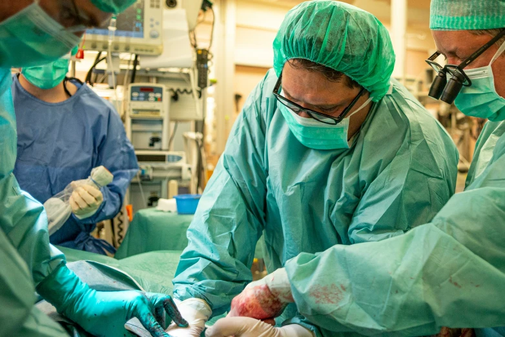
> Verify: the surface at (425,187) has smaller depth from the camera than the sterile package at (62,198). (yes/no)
yes
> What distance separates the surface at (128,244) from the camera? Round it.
219 cm
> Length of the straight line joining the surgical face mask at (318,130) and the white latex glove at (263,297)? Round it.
35 cm
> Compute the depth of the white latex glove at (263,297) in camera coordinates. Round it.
118 cm
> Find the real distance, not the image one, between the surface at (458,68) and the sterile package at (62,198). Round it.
119 cm
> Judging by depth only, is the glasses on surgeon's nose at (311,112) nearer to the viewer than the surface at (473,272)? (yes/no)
no
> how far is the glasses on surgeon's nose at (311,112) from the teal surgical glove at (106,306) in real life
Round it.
53 cm
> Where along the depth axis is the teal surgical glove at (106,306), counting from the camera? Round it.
123 cm
